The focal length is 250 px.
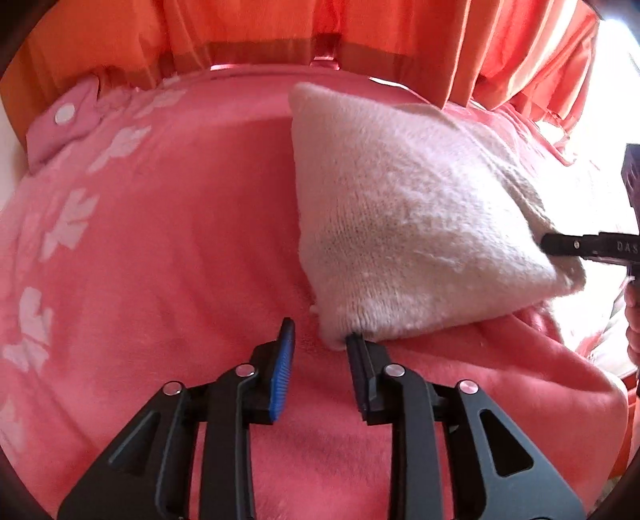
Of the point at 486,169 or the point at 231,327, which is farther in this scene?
the point at 486,169

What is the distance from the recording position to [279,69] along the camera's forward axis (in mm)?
375

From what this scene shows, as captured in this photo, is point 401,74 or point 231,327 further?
point 401,74

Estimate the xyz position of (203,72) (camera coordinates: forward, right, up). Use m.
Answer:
(0.363, -0.247, 0.409)

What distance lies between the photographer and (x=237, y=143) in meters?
0.236

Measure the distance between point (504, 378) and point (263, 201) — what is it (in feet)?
0.754

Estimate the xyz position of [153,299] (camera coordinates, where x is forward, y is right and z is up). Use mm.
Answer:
(142, -115, -25)

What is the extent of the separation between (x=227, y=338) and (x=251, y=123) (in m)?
0.255

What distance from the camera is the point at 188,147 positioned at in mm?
233

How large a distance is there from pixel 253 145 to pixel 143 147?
0.543 feet

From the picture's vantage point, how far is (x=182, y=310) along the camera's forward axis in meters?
0.140

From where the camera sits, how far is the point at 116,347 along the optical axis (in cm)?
11.9

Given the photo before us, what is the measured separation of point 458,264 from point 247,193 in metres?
0.167

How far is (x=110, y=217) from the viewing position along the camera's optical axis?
17.7 centimetres

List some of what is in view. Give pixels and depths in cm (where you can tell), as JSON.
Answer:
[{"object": "white button", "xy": [64, 115]}, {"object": "pink blanket", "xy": [168, 247], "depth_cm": 16.4}, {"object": "fuzzy pale pink sweater", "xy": [407, 215], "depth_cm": 12.6}]

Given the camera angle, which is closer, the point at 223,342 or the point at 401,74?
the point at 223,342

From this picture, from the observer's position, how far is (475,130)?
0.220 meters

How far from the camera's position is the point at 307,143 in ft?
0.563
